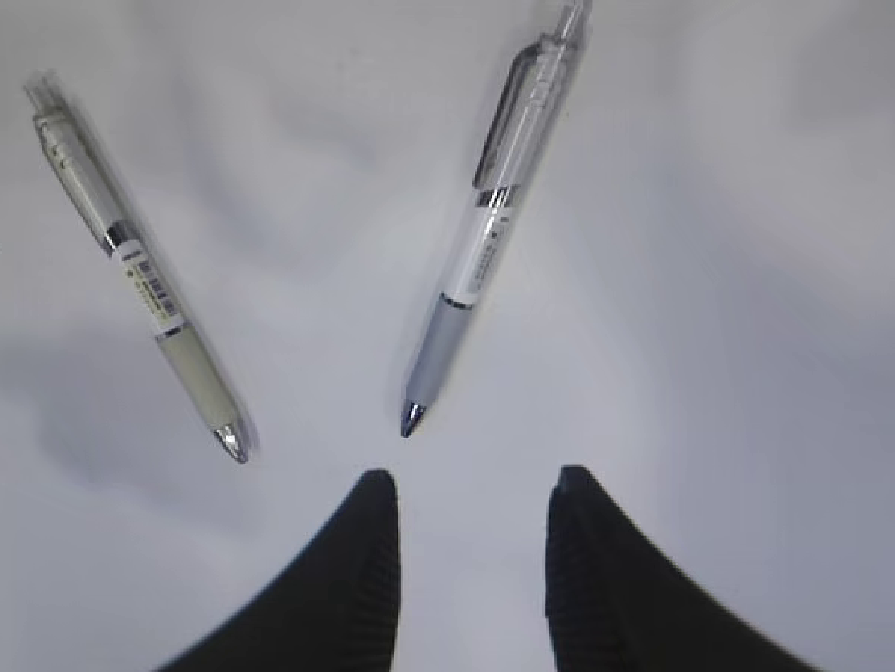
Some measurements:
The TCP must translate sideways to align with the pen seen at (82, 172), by 13 cm to the left.
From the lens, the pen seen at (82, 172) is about 26 cm away.
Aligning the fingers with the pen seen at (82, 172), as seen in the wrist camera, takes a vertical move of 2 cm up.
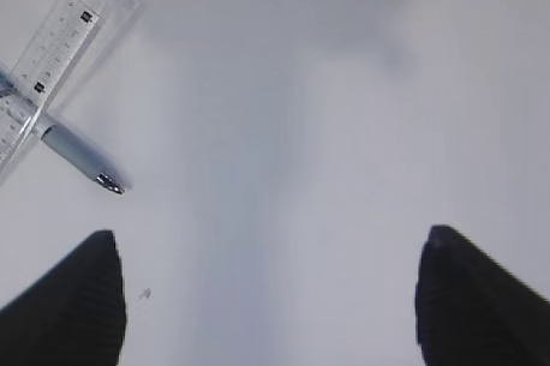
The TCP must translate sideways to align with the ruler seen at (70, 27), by 10 cm to the left.
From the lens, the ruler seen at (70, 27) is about 32 cm away.
